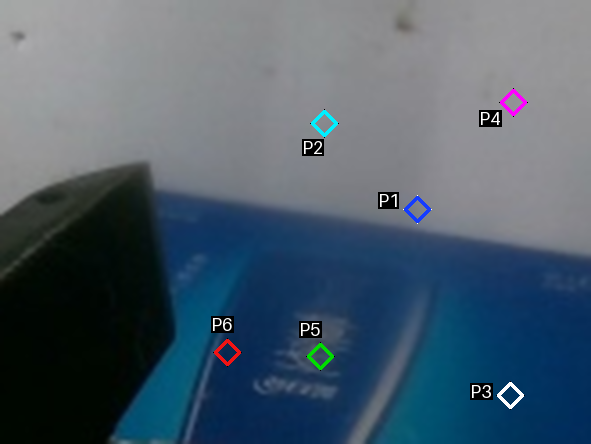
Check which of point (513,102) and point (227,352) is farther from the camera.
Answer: point (513,102)
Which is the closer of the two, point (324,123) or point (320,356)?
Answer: point (320,356)
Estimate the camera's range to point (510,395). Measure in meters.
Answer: 0.216 metres
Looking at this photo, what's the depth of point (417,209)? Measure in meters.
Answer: 0.325 metres
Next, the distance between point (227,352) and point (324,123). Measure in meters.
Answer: 0.121 metres
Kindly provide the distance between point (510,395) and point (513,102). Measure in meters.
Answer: 0.130 metres
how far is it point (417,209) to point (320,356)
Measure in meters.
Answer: 0.113 metres
